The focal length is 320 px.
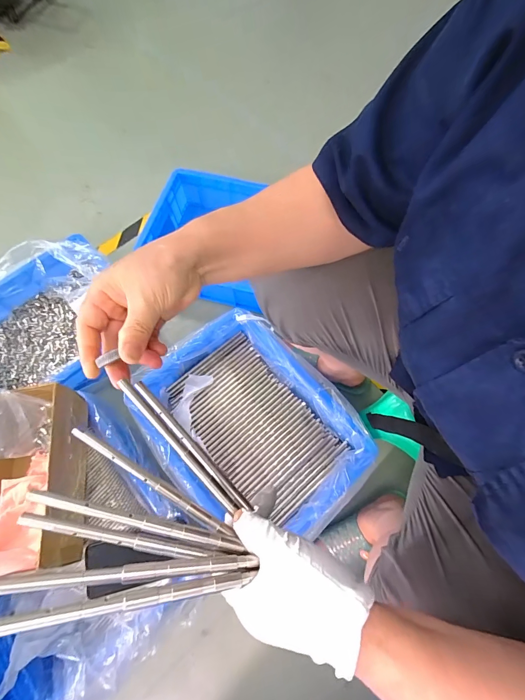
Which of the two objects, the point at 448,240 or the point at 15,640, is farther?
the point at 15,640

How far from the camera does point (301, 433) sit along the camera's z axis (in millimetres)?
648

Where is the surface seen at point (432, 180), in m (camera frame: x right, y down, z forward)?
(0.110, -0.109, 0.212)

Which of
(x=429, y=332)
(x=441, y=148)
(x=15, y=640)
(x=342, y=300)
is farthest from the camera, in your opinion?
(x=15, y=640)

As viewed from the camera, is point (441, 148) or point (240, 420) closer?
point (441, 148)

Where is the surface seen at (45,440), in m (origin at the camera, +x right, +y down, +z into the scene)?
(-0.384, 0.161, 0.541)

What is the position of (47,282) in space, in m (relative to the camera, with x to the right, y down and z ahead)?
(-0.530, -0.164, 0.772)

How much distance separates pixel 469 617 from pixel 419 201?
316mm

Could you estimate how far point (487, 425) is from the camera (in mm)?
215

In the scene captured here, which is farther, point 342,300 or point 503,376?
point 342,300

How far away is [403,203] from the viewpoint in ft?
0.860

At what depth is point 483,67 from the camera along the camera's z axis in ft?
0.549

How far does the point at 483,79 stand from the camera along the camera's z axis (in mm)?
169

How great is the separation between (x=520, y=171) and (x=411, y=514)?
1.086 ft

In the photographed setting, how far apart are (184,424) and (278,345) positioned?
0.838ft

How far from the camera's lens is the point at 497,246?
188 millimetres

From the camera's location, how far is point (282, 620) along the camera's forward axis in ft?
0.655

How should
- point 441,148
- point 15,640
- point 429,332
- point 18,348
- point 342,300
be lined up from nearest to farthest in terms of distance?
point 441,148
point 429,332
point 342,300
point 15,640
point 18,348

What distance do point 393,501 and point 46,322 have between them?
0.869 m

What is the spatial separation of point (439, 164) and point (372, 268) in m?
0.167

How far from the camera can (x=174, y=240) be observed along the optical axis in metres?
0.252

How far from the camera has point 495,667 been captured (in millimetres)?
181

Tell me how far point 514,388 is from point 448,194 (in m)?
0.129
